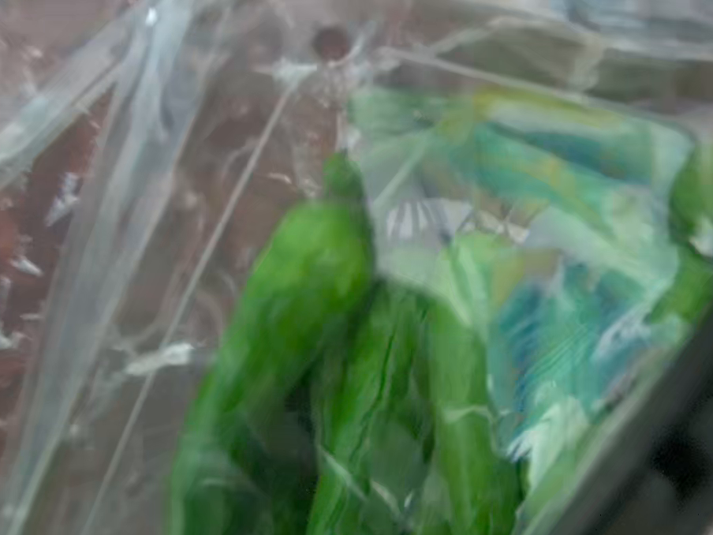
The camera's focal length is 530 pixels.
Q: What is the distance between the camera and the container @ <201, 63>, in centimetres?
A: Approximately 17cm.
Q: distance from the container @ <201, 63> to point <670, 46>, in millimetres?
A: Approximately 134mm.
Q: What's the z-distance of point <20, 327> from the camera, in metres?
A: Approximately 0.19m.
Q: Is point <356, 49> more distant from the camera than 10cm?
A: Yep.
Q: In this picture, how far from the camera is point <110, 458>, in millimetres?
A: Approximately 178mm.
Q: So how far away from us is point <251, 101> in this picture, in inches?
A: Approximately 7in.
